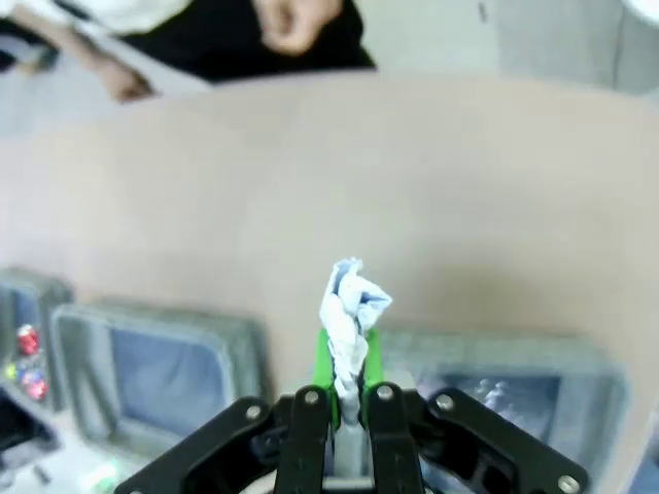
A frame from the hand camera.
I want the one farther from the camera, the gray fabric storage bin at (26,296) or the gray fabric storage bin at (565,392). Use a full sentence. Comparing how far the gray fabric storage bin at (26,296) and the gray fabric storage bin at (565,392) are from the camera, the farther is the gray fabric storage bin at (26,296).
